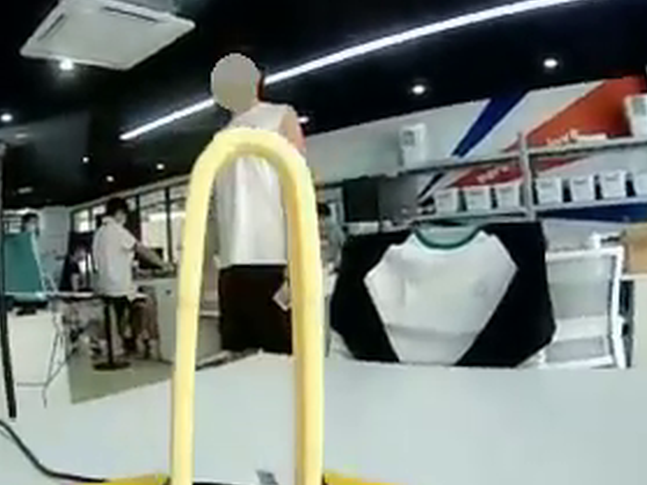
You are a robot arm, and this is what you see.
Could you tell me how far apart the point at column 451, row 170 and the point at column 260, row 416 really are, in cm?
Approximately 476.7 centimeters.

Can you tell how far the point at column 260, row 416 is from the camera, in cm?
I'd say 62.0 centimeters.

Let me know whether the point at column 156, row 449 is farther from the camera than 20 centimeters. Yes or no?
yes

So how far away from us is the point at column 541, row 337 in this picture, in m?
Roughly 0.793 meters.

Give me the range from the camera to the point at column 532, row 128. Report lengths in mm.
Maybe 4638 millimeters.

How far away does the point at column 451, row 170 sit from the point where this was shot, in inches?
Looks like 198.9 inches.

